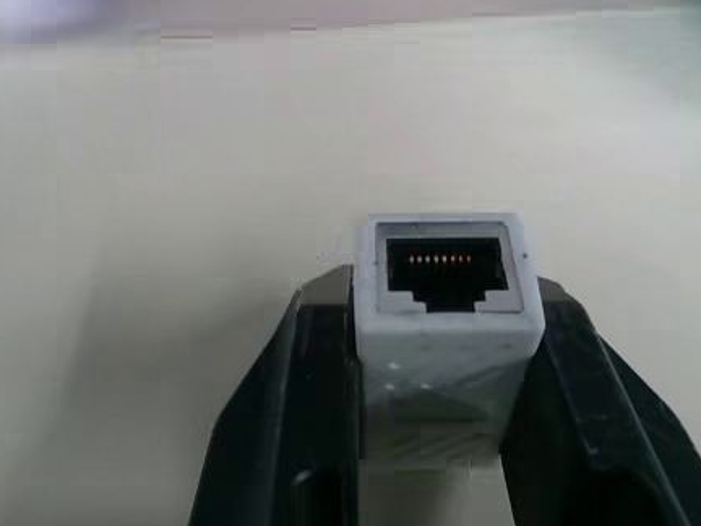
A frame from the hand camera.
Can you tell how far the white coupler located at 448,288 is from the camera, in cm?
Looks like 7.5 cm.
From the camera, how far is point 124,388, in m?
Roughly 0.093 m from the viewpoint.
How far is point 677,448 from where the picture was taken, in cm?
Maybe 6.2 cm.
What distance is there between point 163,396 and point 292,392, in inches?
approx 1.3 in
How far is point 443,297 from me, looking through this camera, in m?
Its depth is about 0.075 m.
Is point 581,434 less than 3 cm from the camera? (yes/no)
No
